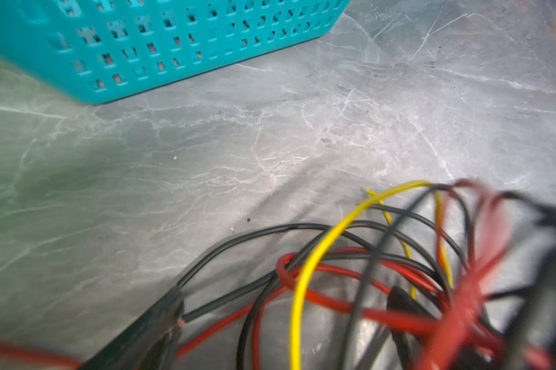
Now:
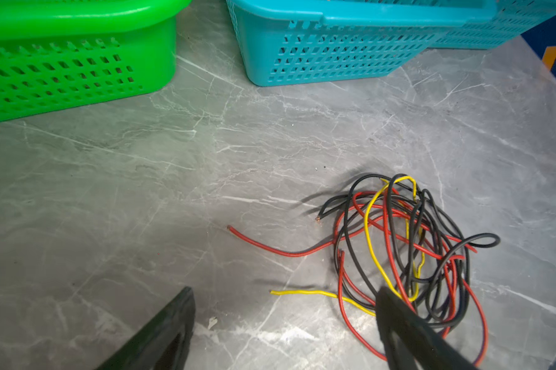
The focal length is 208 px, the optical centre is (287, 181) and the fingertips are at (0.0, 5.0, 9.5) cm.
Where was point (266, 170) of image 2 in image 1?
[122, 273]
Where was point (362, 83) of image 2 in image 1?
[293, 53]
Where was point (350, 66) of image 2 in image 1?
[260, 32]
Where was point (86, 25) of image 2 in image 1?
out of view
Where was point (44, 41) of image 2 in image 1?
out of view
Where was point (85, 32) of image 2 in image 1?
out of view
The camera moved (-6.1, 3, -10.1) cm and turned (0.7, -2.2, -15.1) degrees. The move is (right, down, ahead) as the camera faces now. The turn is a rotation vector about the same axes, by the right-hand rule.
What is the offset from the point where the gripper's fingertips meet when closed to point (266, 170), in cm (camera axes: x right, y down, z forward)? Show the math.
In image 1: (122, 273)
Lens distortion: small
Without the rotation = (122, 273) rotated by (-0.7, 2.2, 15.1) degrees = (116, 229)
Disparity in x = 116 − 266 = -150 px
Pixels from centre = 116 − 287 = -171 px
Depth = (focal length × move right − pixels from centre × move ahead) ÷ disparity = (208 × (-6.1) − (-171) × (-10.1)) ÷ (-150) = (-1268.8 − 1727.1) ÷ (-150) = -2995.9 ÷ (-150) = 20.0 cm
Right of the camera ≈ -2.0 cm
Down from the camera ≈ -0.9 cm
From the fingertips = (right, down, depth) − fingertips = (-2.0, -0.9, 20.0) − (0.0, 5.0, 9.5) = (-2.0, -5.9, 10.5) cm
Between the fingers? no
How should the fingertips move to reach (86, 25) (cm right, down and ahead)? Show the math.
In image 1: out of view, so can't triangulate
Depth ≈ 10.2 cm
Right of the camera ≈ -9.9 cm
Down from the camera ≈ -7.2 cm
From the fingertips = (right, down, depth) − fingertips = (-9.9, -7.2, 10.2) − (0.0, 5.0, 9.5) = (-9.9, -12.2, 0.7) cm
Between the fingers? no
